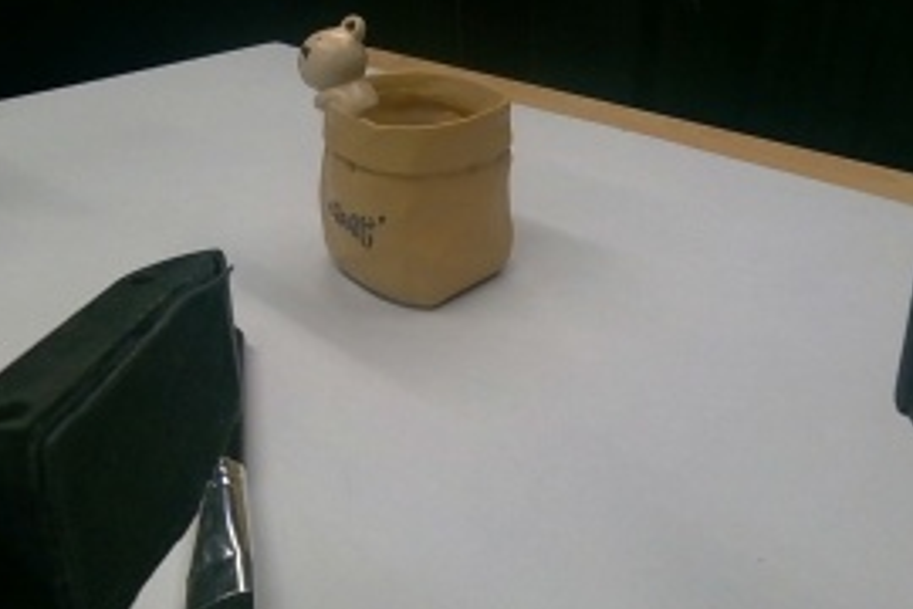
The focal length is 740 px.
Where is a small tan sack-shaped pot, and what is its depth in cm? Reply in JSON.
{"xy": [417, 153], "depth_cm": 26.5}
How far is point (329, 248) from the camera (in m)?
0.319
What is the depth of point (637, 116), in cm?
57.4
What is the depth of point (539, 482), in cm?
21.6
